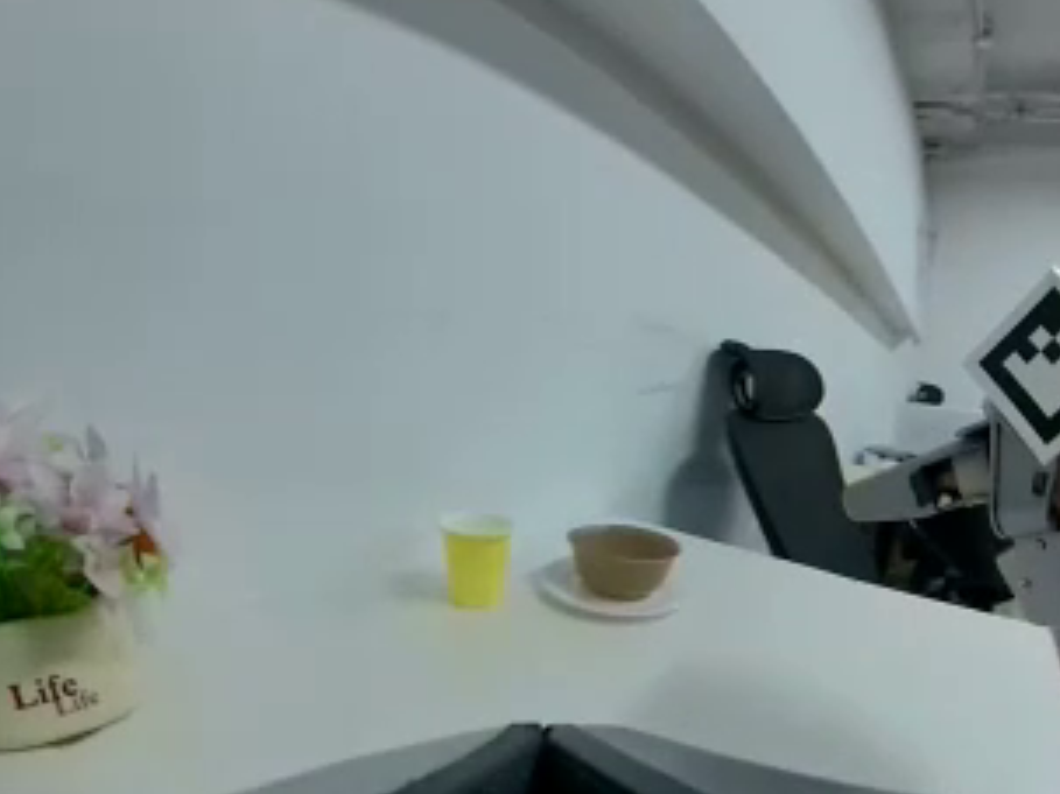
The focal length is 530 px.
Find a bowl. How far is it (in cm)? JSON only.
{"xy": [620, 564], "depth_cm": 48.5}
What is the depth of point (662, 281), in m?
0.845
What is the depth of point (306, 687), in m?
0.337
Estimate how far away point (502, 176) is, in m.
0.564
